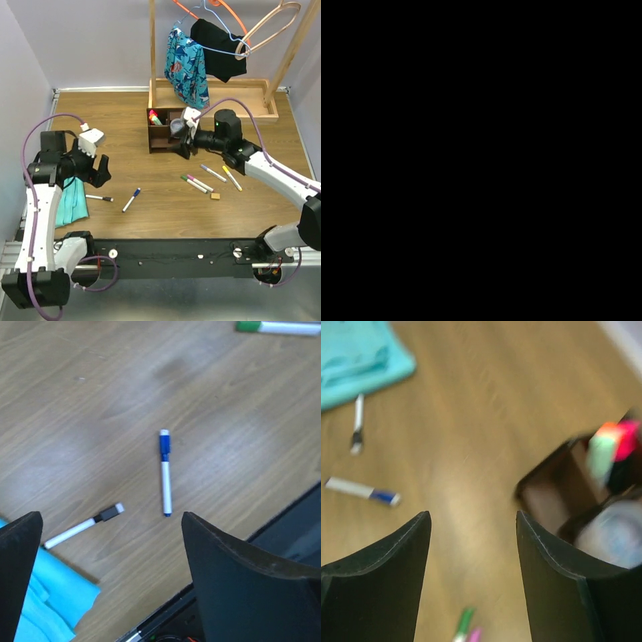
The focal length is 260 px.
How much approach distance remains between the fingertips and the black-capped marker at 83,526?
Close to 88 millimetres.
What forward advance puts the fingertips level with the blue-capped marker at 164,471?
Close to 146 millimetres.
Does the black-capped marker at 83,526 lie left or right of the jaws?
My answer: left.
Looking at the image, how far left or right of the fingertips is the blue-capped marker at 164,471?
61 millimetres right, roughly.
